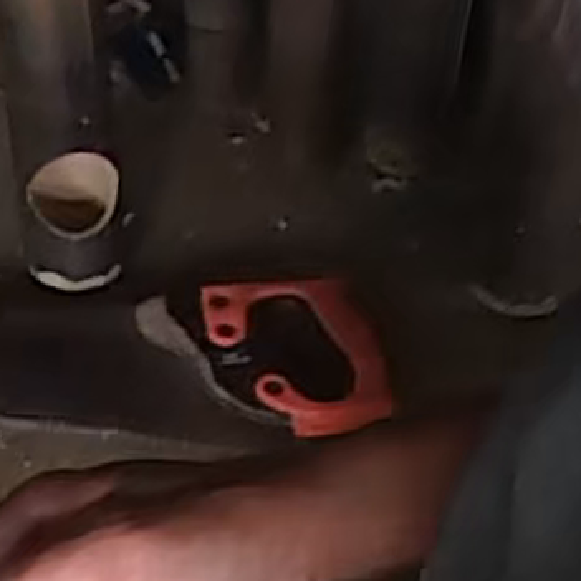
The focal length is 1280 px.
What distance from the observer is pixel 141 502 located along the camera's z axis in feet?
1.33

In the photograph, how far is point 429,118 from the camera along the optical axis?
2.957ft

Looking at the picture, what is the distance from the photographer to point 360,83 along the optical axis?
899 millimetres

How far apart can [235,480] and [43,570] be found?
68 mm

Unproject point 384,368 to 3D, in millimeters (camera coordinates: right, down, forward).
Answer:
(59, 49, 801)

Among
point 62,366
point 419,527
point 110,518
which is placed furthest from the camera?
point 62,366

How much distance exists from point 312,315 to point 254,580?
0.41m

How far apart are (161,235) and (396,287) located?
0.572 ft

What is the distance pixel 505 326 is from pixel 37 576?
479 mm

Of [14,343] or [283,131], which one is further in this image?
[283,131]

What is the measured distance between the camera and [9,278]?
86.0 centimetres

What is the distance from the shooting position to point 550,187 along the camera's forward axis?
2.655ft

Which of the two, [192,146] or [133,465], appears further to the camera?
[192,146]

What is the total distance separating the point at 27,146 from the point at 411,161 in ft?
0.88

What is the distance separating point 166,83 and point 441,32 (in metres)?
0.21

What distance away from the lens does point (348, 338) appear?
81.4cm

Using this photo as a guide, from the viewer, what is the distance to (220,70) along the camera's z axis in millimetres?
924

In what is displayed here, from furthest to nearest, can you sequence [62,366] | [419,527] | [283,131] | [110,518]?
[283,131]
[62,366]
[419,527]
[110,518]

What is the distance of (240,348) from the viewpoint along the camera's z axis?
0.80 metres

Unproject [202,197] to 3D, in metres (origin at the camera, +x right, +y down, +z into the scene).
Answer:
(-0.063, -0.067, 0.921)

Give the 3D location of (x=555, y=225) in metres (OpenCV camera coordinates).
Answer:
(0.174, -0.043, 0.844)

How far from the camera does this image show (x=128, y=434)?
2.529ft

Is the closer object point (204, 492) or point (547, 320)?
point (204, 492)
